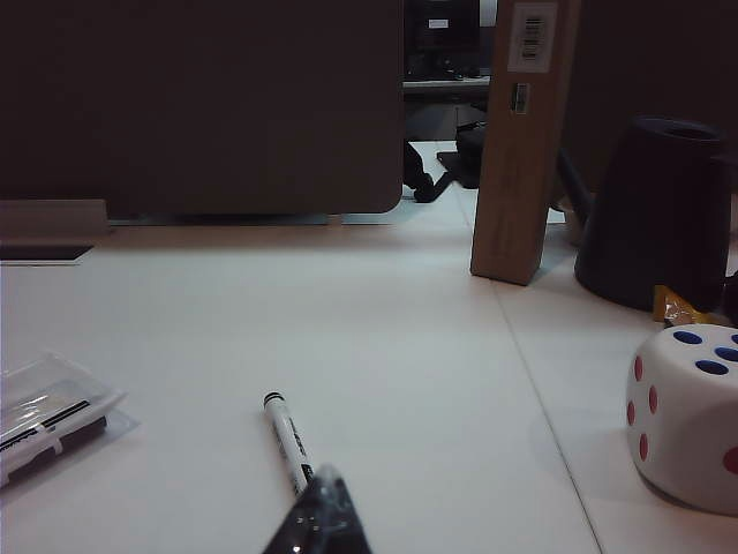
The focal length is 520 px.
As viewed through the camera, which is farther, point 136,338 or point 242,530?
point 136,338

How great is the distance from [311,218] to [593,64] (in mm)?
448

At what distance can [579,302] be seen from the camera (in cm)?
54.5

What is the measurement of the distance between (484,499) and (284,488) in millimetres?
121

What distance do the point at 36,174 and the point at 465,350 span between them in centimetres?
66.4

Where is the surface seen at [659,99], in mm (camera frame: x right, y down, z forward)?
(379, -235, 705)

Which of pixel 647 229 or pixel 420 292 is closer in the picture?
pixel 647 229

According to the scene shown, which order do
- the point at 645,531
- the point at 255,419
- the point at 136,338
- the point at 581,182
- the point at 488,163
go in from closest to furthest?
the point at 645,531 < the point at 255,419 < the point at 136,338 < the point at 488,163 < the point at 581,182

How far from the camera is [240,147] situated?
0.72m

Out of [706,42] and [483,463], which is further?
[706,42]

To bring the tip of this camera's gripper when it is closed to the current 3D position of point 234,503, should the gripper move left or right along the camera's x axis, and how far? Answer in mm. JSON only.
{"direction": "left", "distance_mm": 74}

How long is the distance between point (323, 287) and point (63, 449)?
29.4 centimetres

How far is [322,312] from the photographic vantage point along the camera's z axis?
53.2 centimetres

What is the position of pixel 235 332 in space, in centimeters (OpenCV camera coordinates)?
(-13.2, 5.4, 49.6)

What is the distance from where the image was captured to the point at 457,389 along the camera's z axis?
409mm

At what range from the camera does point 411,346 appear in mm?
468

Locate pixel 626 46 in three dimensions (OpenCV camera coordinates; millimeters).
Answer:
(325, -296, 682)

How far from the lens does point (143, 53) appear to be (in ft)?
2.21

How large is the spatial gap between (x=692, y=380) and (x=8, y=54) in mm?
826

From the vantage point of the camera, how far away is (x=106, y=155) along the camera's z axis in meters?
0.73

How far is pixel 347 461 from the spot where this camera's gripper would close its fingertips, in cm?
25.9

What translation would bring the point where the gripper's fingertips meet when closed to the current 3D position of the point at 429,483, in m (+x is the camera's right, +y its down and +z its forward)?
(0.042, 0.090, 0.227)

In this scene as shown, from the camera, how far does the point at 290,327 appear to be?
19.86 inches

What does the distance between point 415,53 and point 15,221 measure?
9.904 feet

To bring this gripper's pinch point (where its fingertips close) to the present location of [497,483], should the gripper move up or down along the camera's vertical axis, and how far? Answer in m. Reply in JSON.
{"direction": "down", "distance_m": 0.090}

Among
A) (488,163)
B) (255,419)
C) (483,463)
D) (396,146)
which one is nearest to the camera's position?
(483,463)

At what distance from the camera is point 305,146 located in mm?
723
